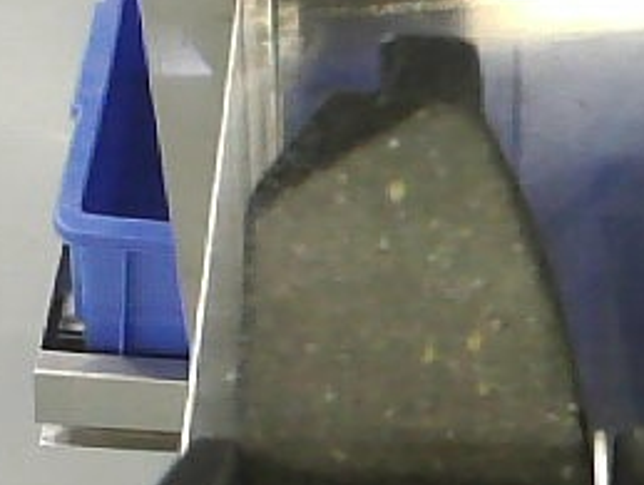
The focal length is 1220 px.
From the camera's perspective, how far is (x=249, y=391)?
111mm

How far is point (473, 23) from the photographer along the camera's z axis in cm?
53.9

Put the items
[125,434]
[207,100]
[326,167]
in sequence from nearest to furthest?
[326,167] → [207,100] → [125,434]

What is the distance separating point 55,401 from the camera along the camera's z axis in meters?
0.956

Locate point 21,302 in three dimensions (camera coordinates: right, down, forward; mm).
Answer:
(-340, 67, 1436)

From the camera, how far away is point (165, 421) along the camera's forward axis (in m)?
0.967

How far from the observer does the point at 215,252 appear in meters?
0.455

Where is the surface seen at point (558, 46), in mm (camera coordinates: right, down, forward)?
(104, -87, 532)

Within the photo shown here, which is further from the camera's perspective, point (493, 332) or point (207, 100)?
point (207, 100)

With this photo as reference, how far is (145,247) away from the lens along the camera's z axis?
834 millimetres

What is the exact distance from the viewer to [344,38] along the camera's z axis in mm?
534

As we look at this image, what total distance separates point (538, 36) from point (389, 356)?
0.446 meters

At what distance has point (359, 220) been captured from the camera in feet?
0.399

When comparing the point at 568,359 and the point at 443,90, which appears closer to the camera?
the point at 568,359

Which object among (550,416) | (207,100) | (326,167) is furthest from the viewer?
(207,100)

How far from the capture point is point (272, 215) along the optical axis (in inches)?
4.86

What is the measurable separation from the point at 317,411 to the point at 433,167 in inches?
1.21

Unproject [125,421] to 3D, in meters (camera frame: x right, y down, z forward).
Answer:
(-0.150, 0.138, 0.970)

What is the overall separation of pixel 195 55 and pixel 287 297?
512mm

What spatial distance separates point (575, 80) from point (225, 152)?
0.503ft

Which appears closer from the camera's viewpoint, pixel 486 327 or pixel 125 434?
pixel 486 327
